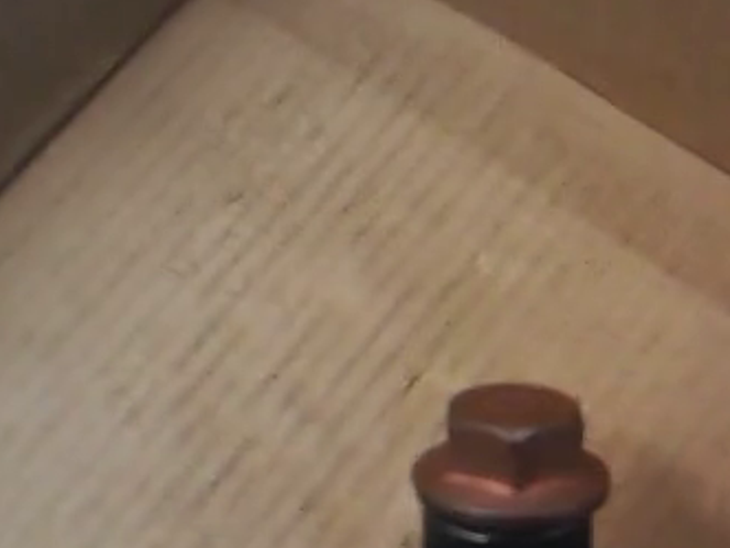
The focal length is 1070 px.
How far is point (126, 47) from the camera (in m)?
0.18
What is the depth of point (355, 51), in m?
0.18
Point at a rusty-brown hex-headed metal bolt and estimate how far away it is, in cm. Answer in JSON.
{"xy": [513, 465], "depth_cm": 10.2}
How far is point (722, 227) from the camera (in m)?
0.16
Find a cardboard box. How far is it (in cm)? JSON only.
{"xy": [190, 183], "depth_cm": 17.3}
